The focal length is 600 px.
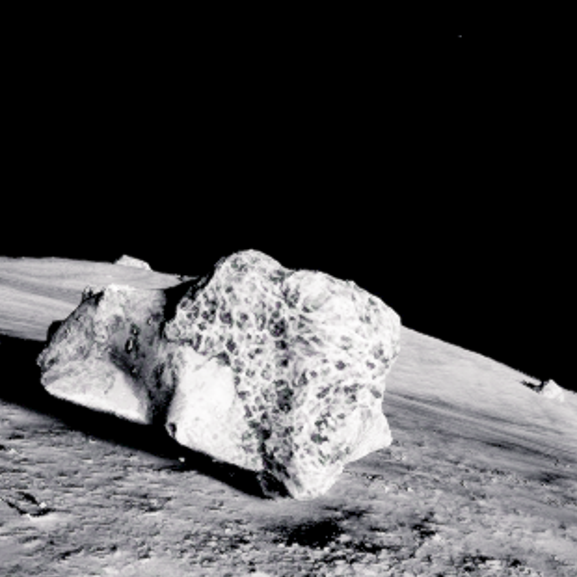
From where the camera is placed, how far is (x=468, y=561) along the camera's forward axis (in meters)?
3.27

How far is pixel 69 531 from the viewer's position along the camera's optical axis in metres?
2.47

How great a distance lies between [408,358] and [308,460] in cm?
6815

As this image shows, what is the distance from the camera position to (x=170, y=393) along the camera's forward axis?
3169 millimetres

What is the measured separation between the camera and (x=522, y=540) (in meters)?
3.90

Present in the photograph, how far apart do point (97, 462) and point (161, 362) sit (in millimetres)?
893

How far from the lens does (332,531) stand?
10.7 ft

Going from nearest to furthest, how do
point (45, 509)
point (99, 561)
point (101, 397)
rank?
1. point (99, 561)
2. point (45, 509)
3. point (101, 397)

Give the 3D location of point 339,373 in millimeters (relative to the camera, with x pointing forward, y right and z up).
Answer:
(3088, 258, -451)

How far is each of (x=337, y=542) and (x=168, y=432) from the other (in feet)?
3.61

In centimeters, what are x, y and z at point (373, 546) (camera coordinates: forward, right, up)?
(316, 47, -143)

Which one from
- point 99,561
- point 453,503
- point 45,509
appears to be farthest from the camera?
point 453,503

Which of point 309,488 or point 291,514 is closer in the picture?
point 309,488

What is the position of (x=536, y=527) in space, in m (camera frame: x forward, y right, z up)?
(4.31, 1.80, -1.75)

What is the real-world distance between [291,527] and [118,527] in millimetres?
1008

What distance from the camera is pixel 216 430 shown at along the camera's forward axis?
10.1 feet

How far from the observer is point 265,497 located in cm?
358

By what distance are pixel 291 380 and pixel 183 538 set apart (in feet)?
3.21

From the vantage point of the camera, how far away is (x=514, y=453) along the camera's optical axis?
1043 cm

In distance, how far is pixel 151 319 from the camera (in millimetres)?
3524

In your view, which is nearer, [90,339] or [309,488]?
[309,488]

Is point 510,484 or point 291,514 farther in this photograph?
point 510,484

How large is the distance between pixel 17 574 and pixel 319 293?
1.98m
